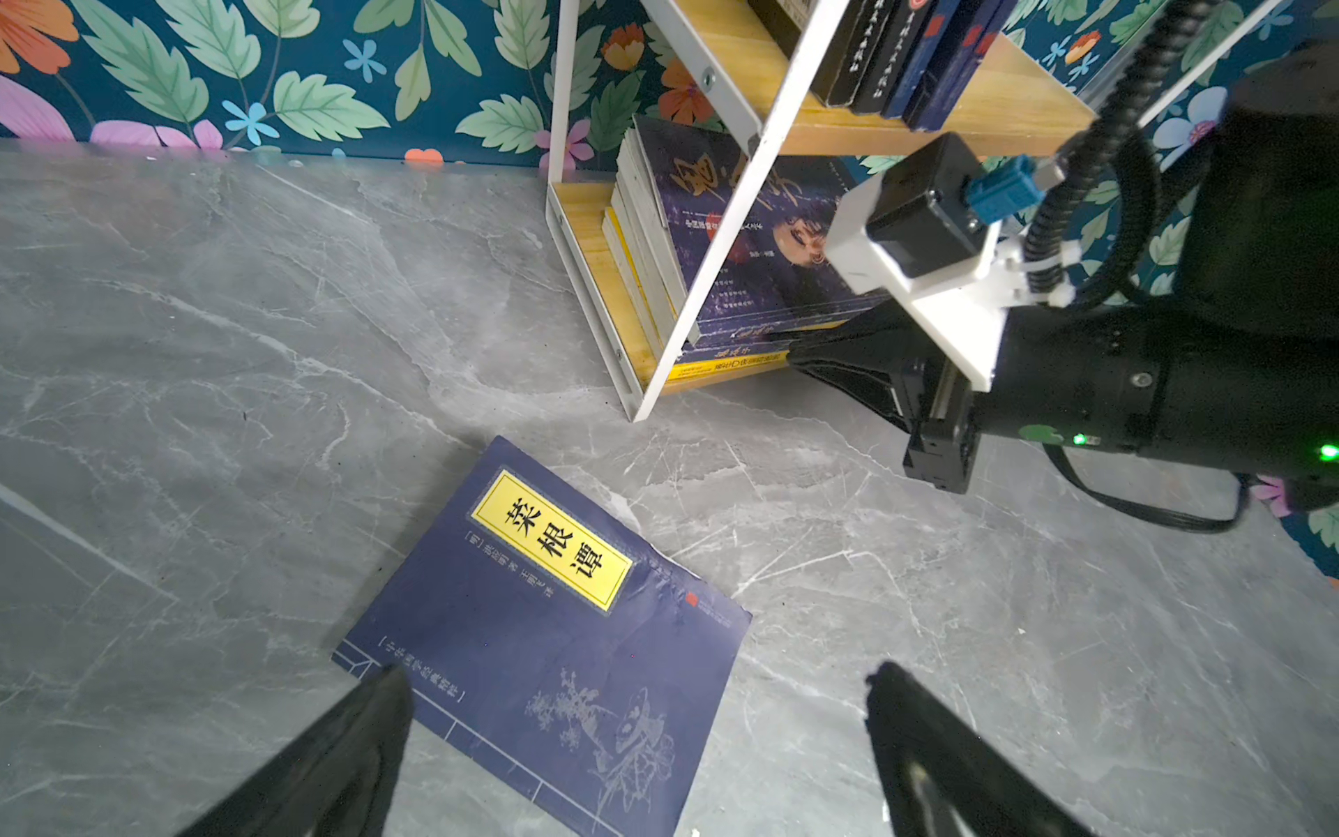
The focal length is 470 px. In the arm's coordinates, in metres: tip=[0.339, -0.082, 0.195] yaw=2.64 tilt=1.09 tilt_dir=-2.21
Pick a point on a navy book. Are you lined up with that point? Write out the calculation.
Navy book: at (572, 637)
Spot straight below the gripper: (549, 739)
Offset right in the image ~ 0.007 m
Offset up in the image ~ 0.044 m
Image right, in the arm's axes = (cos(yaw), sin(yaw)) = (cos(2.64), sin(2.64)) = (-0.877, 0.481)
Image up, in the arm's axes = (-sin(yaw), cos(yaw)) = (-0.481, -0.877)
Move = offset right * image right + offset up * image up = 0.007 * (-0.877, 0.481) + 0.044 * (-0.481, -0.877) = (-0.027, -0.035) m
New position = tip + move = (0.339, -0.082) + (-0.027, -0.035) = (0.312, -0.117) m
Length of the move = sqrt((-0.027)**2 + (-0.035)**2) = 0.044 m
Lined up (within 0.02 m)? 0.044 >= 0.02, so no
